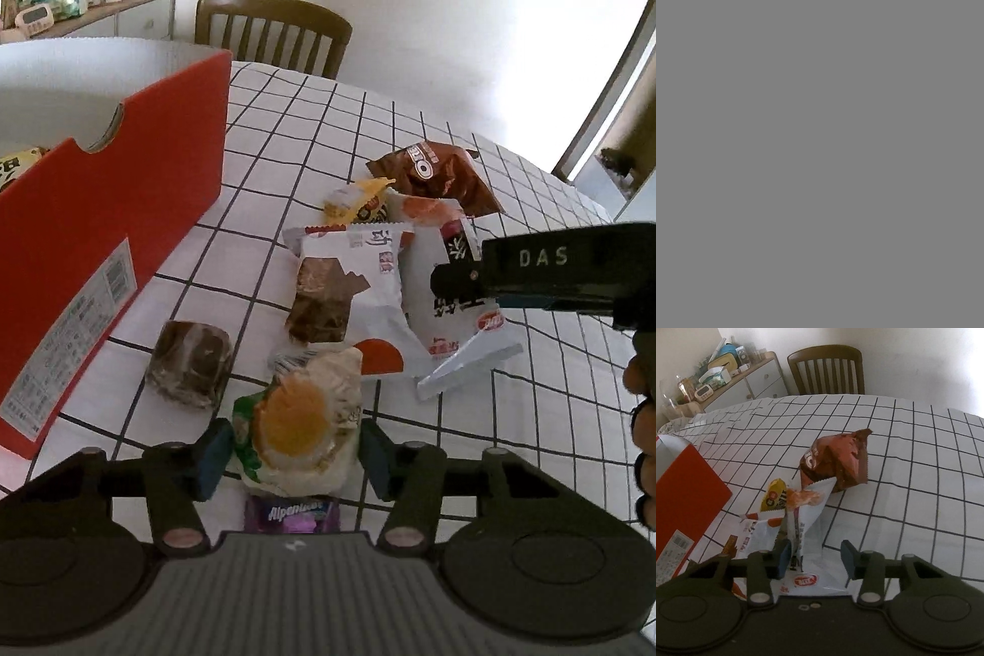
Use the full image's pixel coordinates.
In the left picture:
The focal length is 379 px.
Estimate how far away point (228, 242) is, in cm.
22.1
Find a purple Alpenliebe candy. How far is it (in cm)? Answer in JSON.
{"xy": [292, 514], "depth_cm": 14.3}
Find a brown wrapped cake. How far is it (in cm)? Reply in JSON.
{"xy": [190, 365], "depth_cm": 15.1}
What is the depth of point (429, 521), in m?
0.063
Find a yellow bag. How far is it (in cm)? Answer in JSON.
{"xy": [3, 177], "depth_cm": 12.9}
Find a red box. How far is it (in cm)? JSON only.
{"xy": [61, 263], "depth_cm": 11.7}
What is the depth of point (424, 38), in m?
0.729
